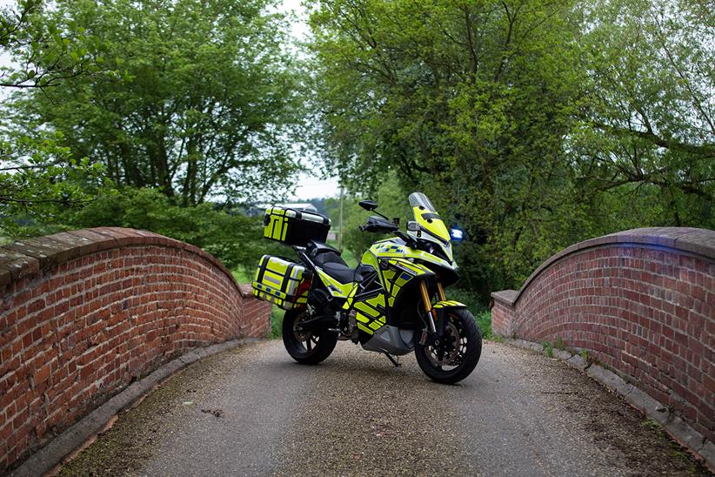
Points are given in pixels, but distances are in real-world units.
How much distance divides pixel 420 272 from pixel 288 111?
18281 millimetres

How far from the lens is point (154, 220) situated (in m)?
20.8

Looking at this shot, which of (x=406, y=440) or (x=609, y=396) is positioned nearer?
(x=406, y=440)

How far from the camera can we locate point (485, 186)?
64.5 ft

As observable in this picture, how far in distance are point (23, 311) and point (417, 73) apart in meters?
18.6

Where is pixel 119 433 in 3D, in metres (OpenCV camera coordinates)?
(-1.43, 1.17, 4.39)

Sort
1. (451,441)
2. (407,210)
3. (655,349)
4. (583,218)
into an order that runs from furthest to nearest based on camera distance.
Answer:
1. (407,210)
2. (583,218)
3. (655,349)
4. (451,441)

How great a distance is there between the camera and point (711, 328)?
162 inches

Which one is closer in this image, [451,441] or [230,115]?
[451,441]

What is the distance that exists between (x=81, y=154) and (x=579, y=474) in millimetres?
20169

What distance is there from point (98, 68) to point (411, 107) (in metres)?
16.5

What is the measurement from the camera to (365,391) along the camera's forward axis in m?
5.62

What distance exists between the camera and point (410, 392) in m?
5.57

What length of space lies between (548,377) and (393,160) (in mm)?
19584

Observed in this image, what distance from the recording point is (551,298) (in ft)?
28.3

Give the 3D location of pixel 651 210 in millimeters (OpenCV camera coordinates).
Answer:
(5350, -514, 13289)

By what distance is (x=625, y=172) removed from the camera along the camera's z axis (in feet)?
44.4

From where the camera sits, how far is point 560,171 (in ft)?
58.5

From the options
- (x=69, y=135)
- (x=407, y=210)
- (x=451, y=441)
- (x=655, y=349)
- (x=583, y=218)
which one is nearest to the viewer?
(x=451, y=441)

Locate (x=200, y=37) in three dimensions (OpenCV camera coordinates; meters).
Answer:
(-4.75, -6.07, 22.12)

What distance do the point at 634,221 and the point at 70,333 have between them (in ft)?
40.0

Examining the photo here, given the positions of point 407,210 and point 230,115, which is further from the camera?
point 407,210

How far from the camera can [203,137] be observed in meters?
22.5
